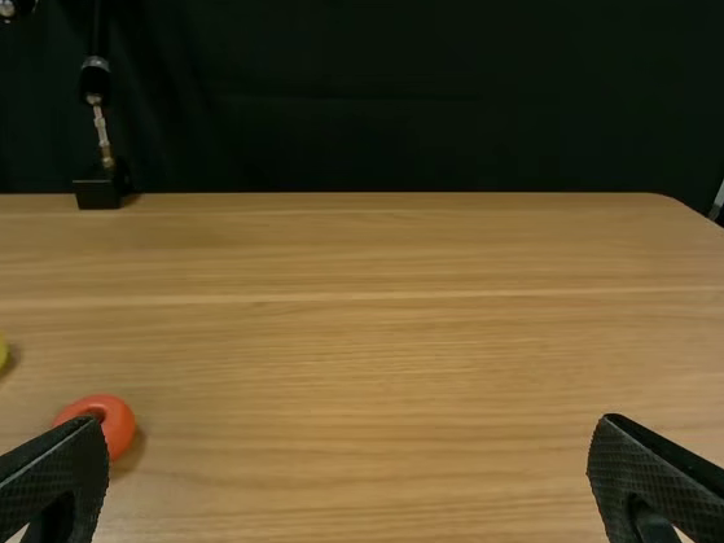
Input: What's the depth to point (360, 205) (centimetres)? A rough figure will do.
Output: About 59 centimetres
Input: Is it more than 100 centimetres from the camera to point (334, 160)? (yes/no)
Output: No
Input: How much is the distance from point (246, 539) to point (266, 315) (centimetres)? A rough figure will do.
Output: About 18 centimetres
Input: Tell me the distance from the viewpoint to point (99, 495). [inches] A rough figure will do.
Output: About 4 inches
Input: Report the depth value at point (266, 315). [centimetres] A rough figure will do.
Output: About 40 centimetres
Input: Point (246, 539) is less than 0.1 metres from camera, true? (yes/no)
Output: No
